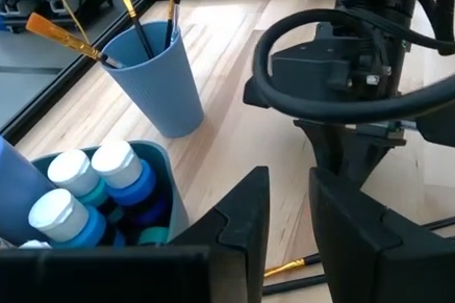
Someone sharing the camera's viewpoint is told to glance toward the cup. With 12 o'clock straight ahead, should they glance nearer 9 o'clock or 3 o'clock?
9 o'clock
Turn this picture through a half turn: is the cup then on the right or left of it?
right
